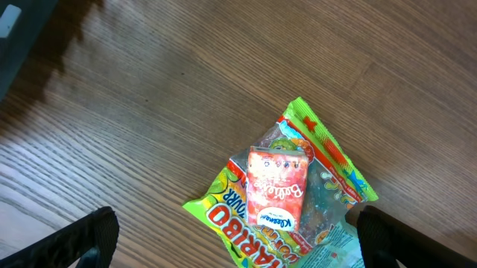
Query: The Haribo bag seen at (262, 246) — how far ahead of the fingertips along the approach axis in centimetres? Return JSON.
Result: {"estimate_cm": 10.2}
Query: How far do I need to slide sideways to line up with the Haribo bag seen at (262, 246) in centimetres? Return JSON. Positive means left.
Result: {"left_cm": -2.5}
